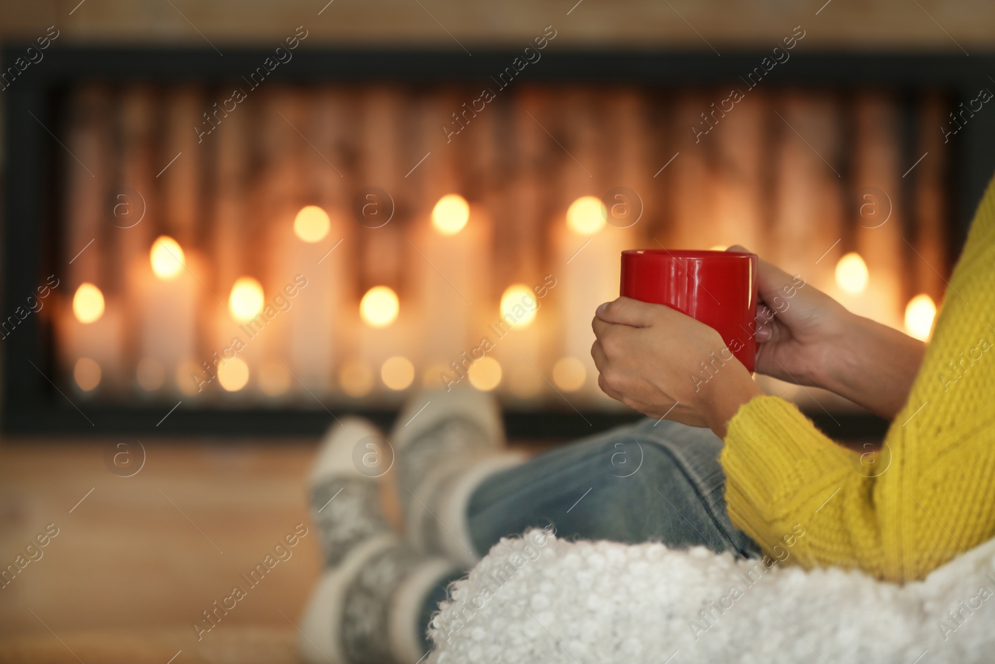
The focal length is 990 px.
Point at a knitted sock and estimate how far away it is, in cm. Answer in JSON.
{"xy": [447, 466], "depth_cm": 98.9}
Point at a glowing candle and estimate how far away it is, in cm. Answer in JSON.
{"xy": [585, 284], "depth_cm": 136.5}
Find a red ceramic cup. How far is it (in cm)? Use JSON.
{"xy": [699, 290], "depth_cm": 61.7}
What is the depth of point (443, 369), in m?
1.380
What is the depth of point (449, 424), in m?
1.133
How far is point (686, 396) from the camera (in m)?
0.609
